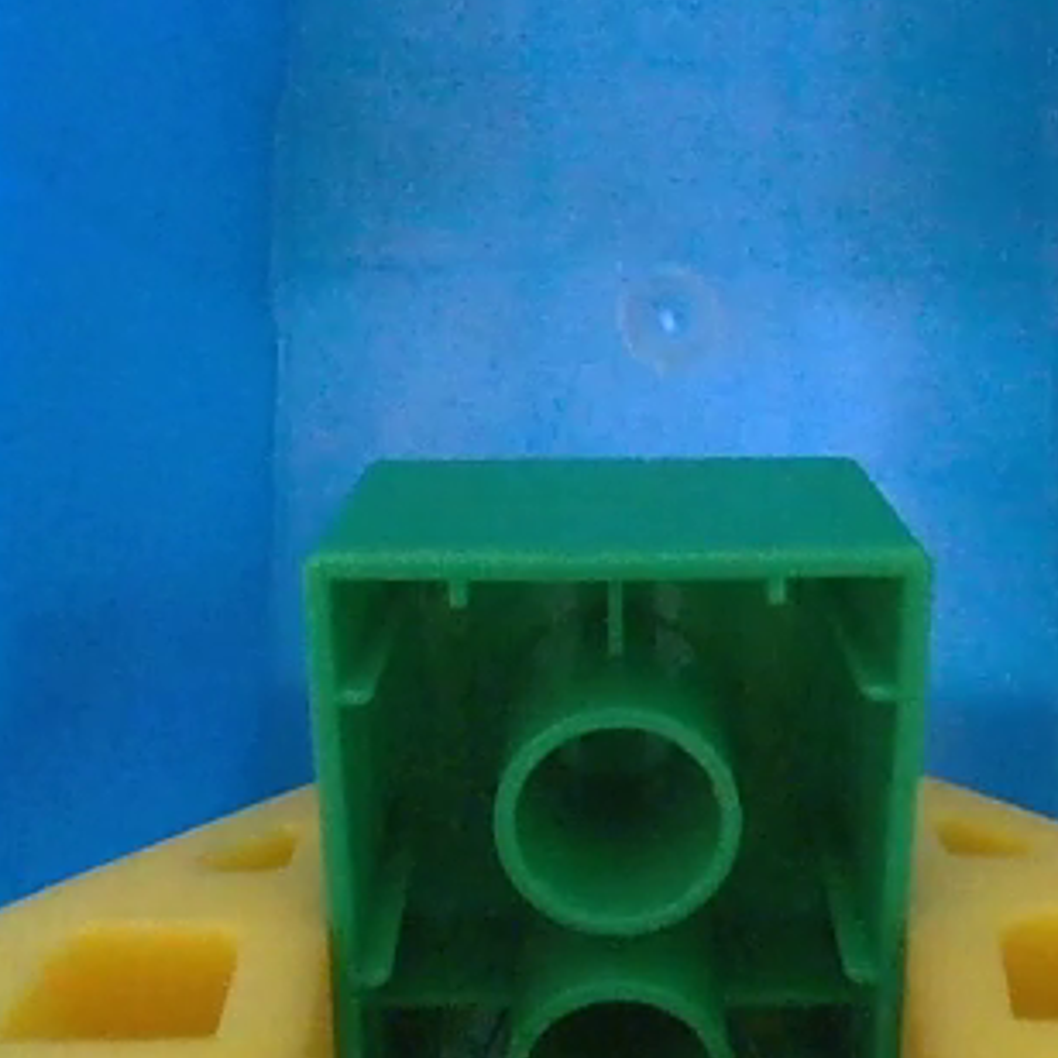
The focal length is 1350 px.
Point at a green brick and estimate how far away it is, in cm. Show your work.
Position in the image: (620, 688)
Edge pixels: (324, 814), (912, 814)
Size in the image = 912 - 324 = 588 px
True size: about 3.1 cm
Depth = focal length * true size / size in the image = 1350 * 3.1 / 588 = 7.1 cm
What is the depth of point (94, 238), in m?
0.14
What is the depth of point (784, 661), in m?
0.08
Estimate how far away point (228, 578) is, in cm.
18.3
